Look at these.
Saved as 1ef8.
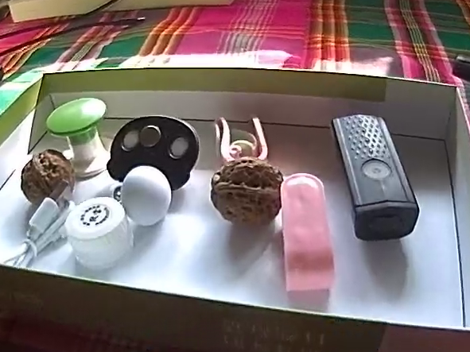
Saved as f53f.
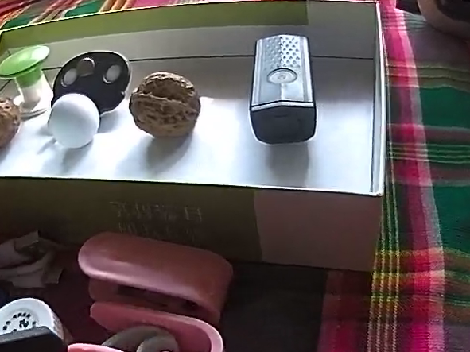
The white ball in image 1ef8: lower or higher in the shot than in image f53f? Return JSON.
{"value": "lower"}

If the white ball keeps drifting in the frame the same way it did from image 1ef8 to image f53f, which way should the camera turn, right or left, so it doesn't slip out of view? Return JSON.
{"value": "left"}

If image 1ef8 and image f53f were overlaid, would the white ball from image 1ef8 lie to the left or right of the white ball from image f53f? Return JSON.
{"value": "right"}

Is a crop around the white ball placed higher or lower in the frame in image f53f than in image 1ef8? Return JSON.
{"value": "higher"}

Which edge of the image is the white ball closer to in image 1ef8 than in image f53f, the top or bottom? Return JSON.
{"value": "bottom"}

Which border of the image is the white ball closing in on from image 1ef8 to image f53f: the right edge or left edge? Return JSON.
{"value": "left edge"}

